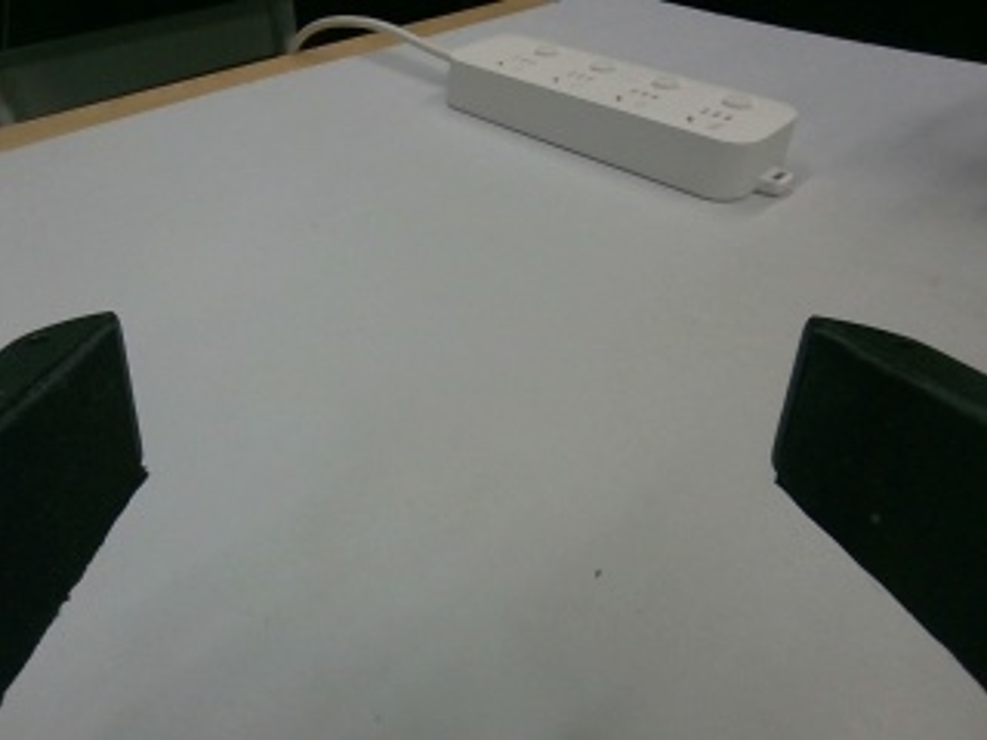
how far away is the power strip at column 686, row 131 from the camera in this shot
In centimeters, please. 33.4 cm
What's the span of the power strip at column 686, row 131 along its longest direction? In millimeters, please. 202 mm
